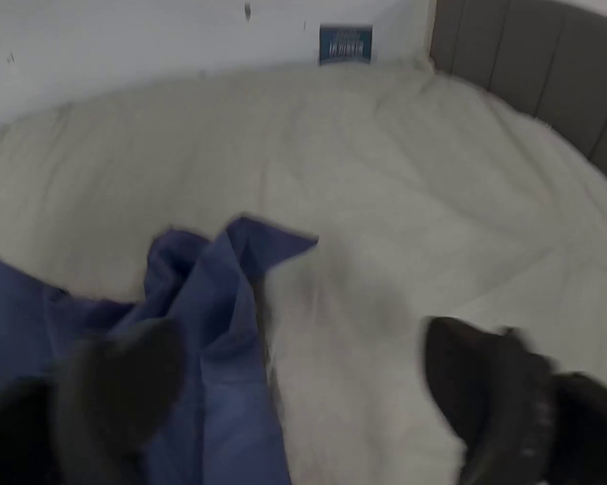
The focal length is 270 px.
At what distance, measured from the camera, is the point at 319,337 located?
189 mm

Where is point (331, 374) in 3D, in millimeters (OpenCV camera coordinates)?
(18, 90, 173)

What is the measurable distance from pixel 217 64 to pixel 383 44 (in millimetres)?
549

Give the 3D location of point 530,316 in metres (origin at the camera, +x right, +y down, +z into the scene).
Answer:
(0.190, 0.072, 0.177)

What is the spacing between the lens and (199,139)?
0.365 meters

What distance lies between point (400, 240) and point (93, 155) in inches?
18.63

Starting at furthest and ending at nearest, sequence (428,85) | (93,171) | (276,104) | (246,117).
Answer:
(428,85) > (276,104) > (246,117) > (93,171)

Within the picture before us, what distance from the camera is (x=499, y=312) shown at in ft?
0.608

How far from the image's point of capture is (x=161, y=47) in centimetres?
62.1

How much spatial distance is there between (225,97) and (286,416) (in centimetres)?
54.4

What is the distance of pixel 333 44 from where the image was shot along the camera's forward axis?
69.9 centimetres

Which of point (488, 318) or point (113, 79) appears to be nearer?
point (488, 318)

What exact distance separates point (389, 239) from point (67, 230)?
358 millimetres

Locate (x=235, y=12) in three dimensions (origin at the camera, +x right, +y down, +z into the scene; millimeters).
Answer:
(-205, -657, 585)

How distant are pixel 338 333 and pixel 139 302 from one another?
0.533ft

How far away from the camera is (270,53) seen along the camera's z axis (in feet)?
2.298

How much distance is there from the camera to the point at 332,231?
24.7cm

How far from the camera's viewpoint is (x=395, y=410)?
15.5 cm

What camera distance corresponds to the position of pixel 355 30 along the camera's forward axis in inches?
26.25

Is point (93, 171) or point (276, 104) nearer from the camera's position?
point (93, 171)

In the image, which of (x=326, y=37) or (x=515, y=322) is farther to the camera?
(x=326, y=37)

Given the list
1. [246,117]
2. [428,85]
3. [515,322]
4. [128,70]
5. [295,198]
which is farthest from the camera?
[128,70]

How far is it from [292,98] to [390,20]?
554 mm
